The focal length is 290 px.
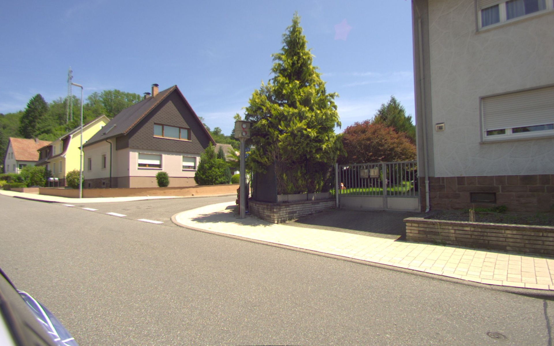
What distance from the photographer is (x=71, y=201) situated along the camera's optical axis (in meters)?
19.9

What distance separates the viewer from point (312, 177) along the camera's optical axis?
33.6 feet

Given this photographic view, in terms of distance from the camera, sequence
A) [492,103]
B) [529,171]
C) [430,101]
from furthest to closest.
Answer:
[430,101]
[492,103]
[529,171]

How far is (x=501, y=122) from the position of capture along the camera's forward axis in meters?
7.86

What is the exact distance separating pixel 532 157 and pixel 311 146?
5.69 metres

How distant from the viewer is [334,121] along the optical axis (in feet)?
30.4

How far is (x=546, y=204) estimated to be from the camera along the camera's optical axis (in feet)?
23.5

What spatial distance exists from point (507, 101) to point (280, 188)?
6.67 m

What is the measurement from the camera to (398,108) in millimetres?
22709

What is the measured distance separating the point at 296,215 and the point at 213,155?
63.6 feet

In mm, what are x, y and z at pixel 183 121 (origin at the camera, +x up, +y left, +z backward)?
(4822, 8849, -28454)

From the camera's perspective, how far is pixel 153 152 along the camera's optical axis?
85.9ft

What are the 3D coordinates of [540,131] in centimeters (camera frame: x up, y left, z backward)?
(102, -686, -737)

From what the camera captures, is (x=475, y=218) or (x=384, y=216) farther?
(x=384, y=216)

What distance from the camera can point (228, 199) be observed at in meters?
19.2

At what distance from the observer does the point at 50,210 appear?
14295 millimetres

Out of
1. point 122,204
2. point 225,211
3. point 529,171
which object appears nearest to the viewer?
point 529,171

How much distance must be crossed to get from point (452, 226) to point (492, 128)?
13.3 feet

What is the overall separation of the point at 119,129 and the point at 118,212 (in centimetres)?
1706

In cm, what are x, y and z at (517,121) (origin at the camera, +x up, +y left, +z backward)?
(130, -650, -766)

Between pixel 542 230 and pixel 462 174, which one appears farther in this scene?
pixel 462 174

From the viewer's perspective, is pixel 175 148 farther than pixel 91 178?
No

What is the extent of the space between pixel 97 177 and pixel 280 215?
1054 inches
